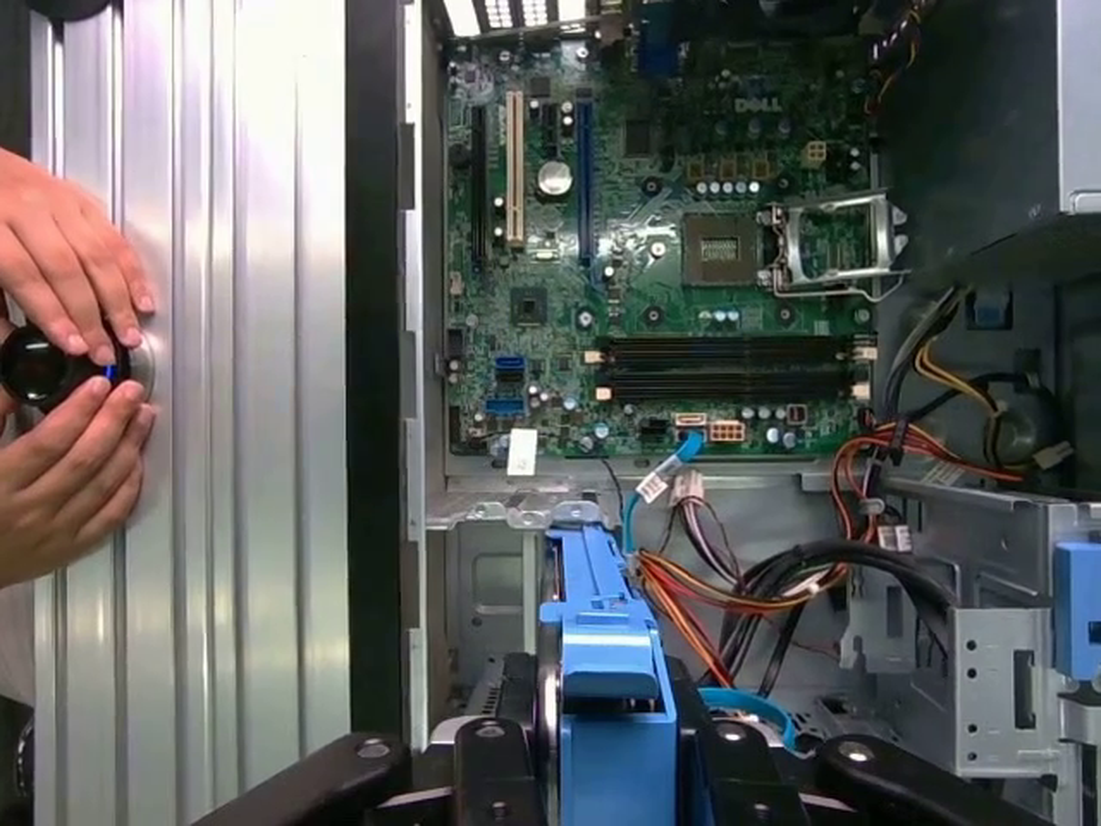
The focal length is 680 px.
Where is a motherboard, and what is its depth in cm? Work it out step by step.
Pixel: (621, 322)
Endpoints: (657, 452), (659, 55)
Apparent size = √((659 - 657)² + (452 - 55)²) = 397 px
Physical size ≈ 23.0 cm
Distance from the camera = focal length × physical size / apparent size = 680 × 23.0 / 397 = 39.4 cm
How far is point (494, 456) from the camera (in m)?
0.402
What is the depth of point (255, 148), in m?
0.424
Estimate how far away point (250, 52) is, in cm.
42.3
